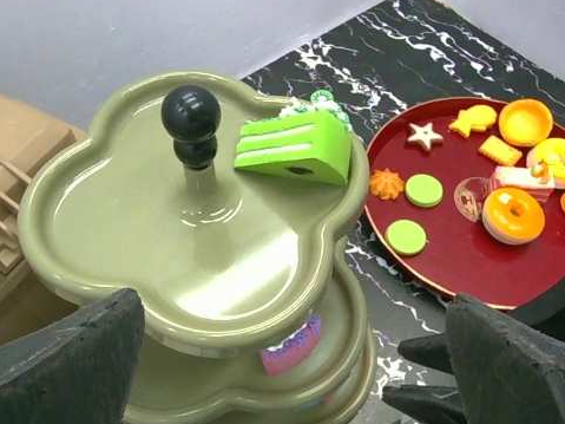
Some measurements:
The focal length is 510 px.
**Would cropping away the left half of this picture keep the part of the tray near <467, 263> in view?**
yes

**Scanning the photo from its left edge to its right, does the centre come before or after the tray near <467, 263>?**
before

